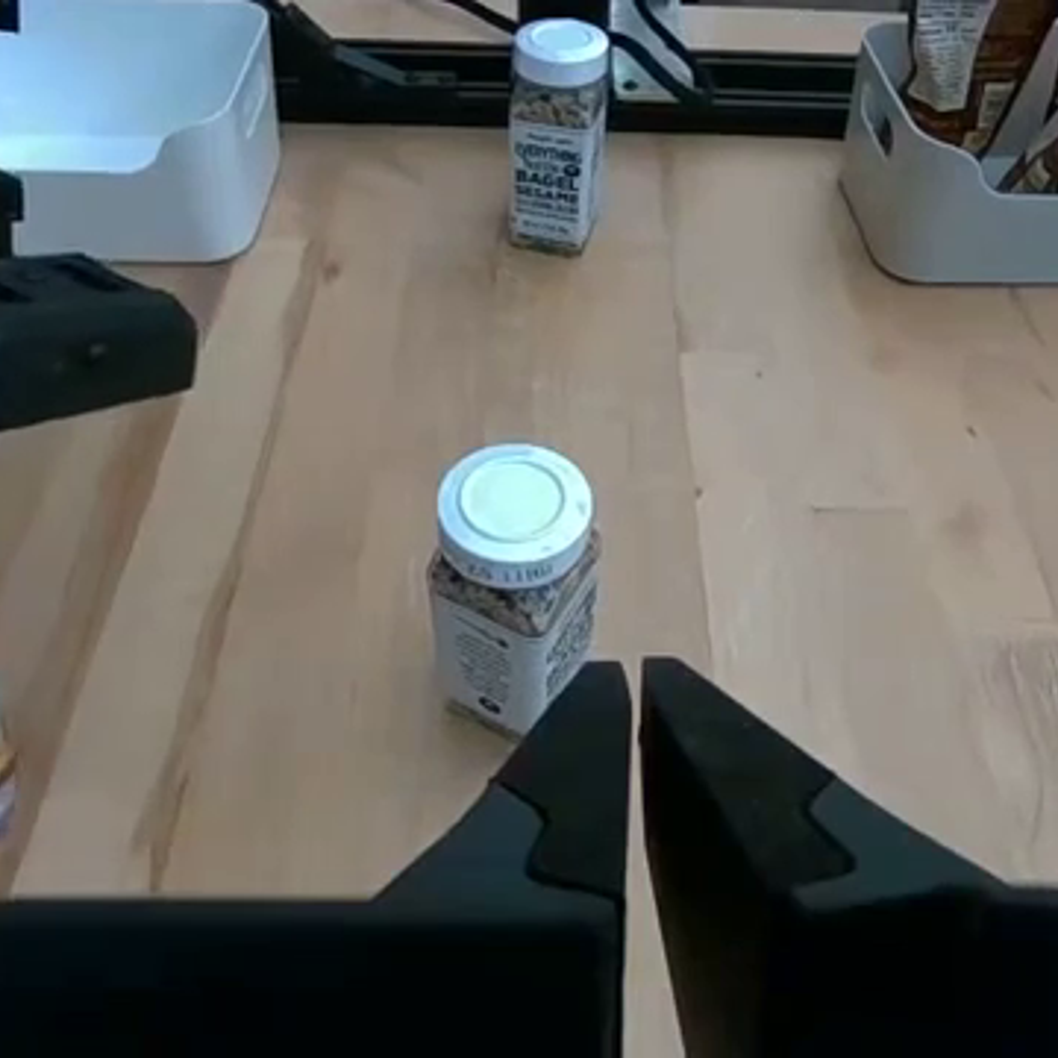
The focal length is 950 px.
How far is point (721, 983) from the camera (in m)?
0.071
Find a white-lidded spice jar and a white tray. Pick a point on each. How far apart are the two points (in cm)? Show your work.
White-lidded spice jar: at (515, 559), depth ≈ 25.7 cm
White tray: at (953, 233), depth ≈ 47.9 cm
Gap across the image ≈ 26.9 cm
Depth gap = 47.9 - 25.7 = 22.2 cm
Straight-line distance = √(gap across the image² + depth gap²) = √(26.9² + 22.2²) = 34.9 cm
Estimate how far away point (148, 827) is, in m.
0.315
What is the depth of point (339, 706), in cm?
34.5
